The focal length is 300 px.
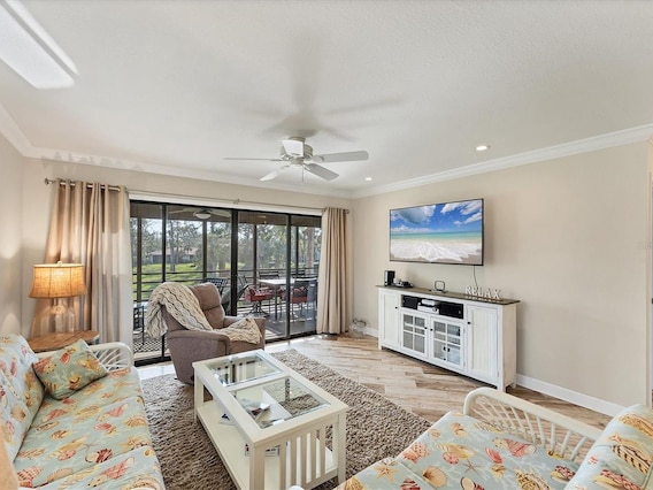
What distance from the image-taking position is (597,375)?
9.19 feet

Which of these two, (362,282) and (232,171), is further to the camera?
(362,282)

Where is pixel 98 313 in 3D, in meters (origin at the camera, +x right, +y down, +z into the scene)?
(-2.46, 0.74, 3.13)

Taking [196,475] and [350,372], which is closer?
[196,475]

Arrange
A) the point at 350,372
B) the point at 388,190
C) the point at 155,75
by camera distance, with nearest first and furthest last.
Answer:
1. the point at 155,75
2. the point at 350,372
3. the point at 388,190

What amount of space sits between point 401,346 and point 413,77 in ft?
10.7

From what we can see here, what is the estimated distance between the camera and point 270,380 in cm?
227

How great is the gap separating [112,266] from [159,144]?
1509 mm

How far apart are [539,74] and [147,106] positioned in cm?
250

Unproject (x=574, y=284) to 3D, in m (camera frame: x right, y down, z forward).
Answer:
(2.30, 0.37, 2.95)

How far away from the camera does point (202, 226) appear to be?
4.01 metres

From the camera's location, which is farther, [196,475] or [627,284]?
[627,284]

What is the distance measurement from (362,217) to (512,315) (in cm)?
268

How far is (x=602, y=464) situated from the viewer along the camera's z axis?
100 centimetres

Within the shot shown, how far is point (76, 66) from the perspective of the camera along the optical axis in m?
1.60

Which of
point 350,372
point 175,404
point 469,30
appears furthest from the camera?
point 350,372

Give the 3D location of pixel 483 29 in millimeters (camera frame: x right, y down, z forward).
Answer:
(720, -996, 1439)

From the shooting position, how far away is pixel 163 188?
3.62 metres

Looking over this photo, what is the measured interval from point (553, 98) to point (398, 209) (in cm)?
234

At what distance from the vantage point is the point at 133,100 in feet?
6.54

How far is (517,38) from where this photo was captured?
1503 millimetres

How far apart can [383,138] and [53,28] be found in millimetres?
2282

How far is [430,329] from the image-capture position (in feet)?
12.1
